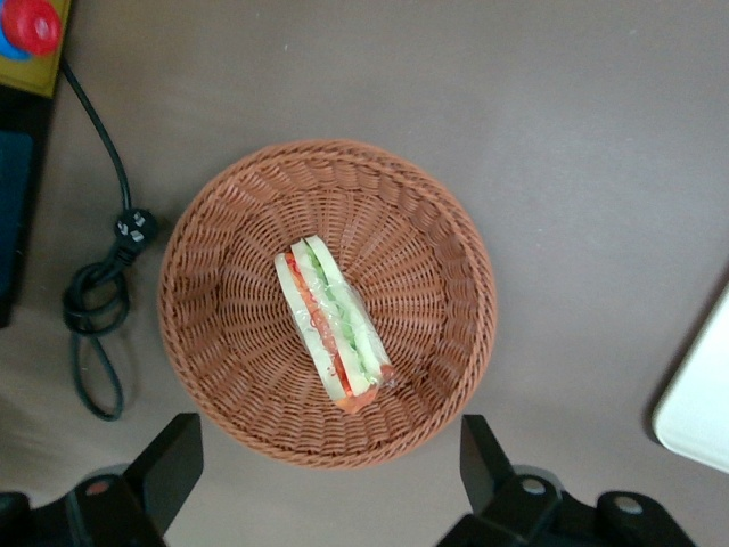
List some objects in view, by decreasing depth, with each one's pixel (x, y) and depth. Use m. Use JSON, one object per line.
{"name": "white plastic board", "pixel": [691, 418], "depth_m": 0.441}
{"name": "brown wicker basket", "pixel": [419, 264], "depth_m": 0.407}
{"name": "black power cable", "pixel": [134, 228], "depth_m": 0.401}
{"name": "wrapped sandwich", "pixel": [351, 361], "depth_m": 0.323}

